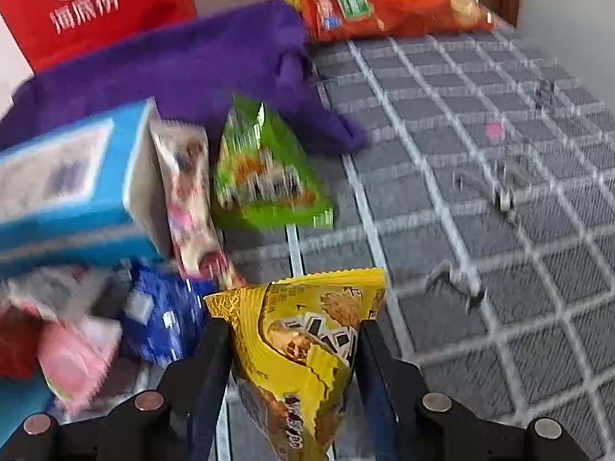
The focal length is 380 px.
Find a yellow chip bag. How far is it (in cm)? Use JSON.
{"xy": [293, 327], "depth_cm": 9.8}
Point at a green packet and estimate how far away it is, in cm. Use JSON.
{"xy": [266, 184], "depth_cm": 19.2}
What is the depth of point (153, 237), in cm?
19.8
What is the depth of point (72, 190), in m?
0.180
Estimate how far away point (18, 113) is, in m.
0.341
